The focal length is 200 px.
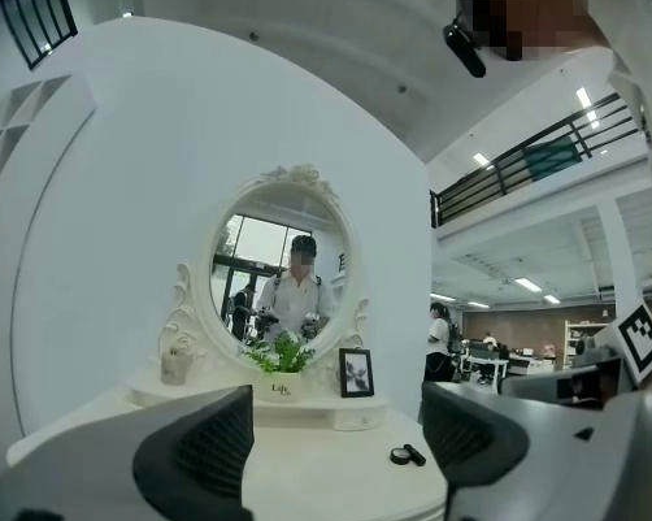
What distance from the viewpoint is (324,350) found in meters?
0.59

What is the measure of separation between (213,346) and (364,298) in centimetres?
51.5

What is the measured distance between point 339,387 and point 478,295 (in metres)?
5.28

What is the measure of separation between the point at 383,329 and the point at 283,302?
392 millimetres

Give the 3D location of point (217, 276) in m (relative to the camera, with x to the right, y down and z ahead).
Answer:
(-0.349, 0.044, 0.594)

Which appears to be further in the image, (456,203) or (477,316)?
(477,316)

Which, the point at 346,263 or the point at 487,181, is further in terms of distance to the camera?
the point at 487,181

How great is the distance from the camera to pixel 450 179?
159.62 inches

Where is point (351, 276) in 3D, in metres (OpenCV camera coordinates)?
(0.091, 0.055, 0.696)

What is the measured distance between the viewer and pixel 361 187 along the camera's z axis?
0.84 meters

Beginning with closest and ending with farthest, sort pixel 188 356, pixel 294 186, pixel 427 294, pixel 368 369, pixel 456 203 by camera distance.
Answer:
1. pixel 188 356
2. pixel 368 369
3. pixel 294 186
4. pixel 427 294
5. pixel 456 203

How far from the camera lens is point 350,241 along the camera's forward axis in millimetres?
725

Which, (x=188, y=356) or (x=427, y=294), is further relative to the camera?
(x=427, y=294)

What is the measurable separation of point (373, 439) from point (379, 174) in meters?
1.06

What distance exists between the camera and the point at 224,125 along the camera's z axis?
0.70m

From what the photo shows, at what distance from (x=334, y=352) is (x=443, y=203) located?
3811mm

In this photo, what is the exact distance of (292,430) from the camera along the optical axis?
421mm

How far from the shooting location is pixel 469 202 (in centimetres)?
285.9

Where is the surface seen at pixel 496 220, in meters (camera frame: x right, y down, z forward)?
(2.381, -0.648, 2.199)

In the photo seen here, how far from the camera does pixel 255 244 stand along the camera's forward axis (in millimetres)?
667

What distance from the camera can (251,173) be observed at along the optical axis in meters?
0.68

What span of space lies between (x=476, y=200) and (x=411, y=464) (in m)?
3.69

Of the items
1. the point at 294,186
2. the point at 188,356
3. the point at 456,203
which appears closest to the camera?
the point at 188,356
